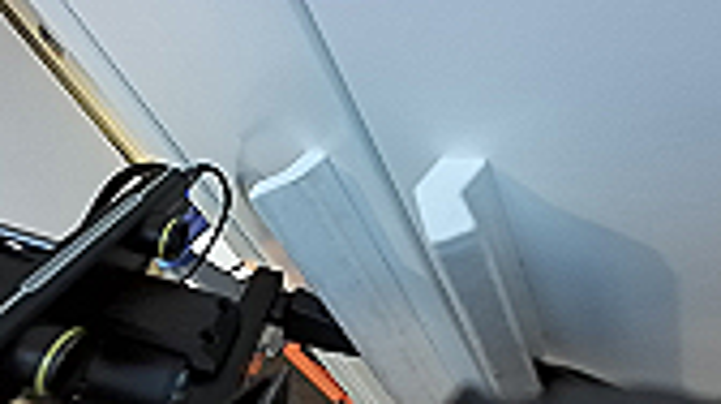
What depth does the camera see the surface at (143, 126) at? Somewhere near 363 mm.
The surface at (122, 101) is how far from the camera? Maybe 347 mm.
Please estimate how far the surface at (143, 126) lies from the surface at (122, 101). roughly 28 mm
